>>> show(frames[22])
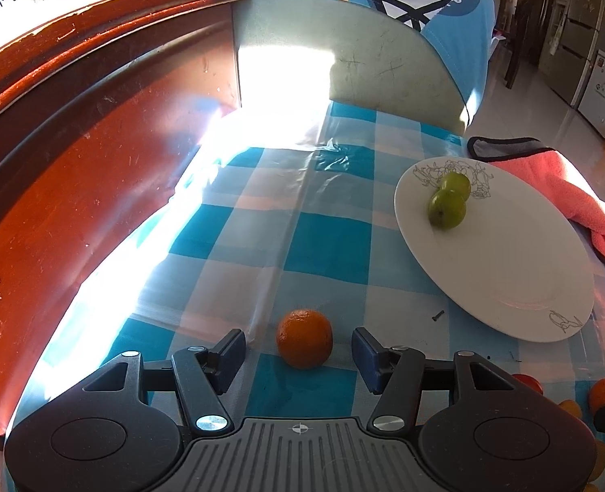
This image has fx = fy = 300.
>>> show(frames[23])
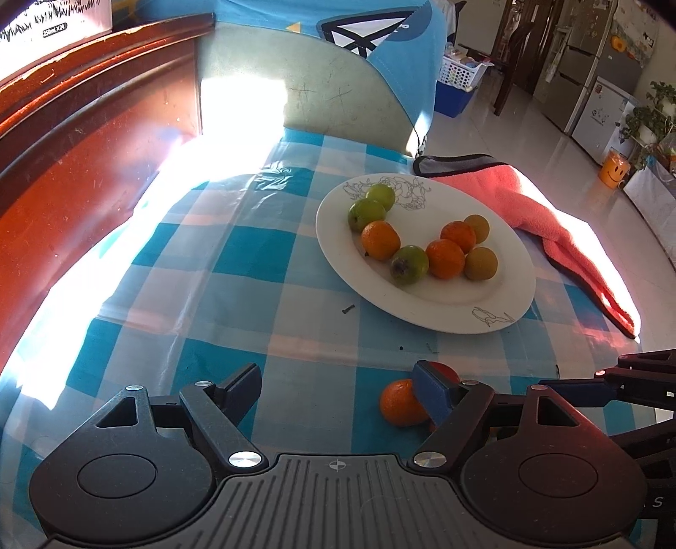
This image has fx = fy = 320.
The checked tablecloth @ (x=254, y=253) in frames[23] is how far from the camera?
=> It's 24.3 centimeters away.
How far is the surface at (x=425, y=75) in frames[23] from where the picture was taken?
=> The camera is 31.1 centimeters from the surface at (x=425, y=75) in frames[23].
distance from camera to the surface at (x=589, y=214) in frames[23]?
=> The depth is 123.4 centimeters.
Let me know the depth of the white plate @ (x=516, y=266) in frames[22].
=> Around 20.0 centimeters.
